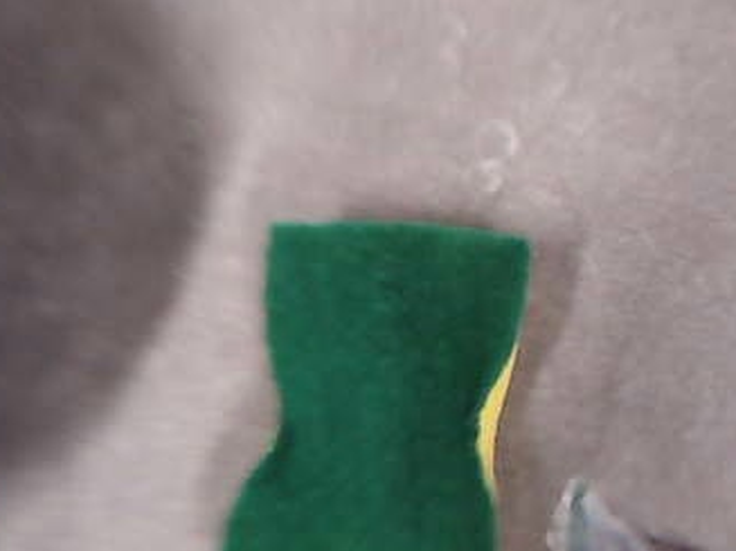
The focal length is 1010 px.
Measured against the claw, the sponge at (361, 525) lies right.
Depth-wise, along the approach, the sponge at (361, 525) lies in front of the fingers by 8.9 centimetres.
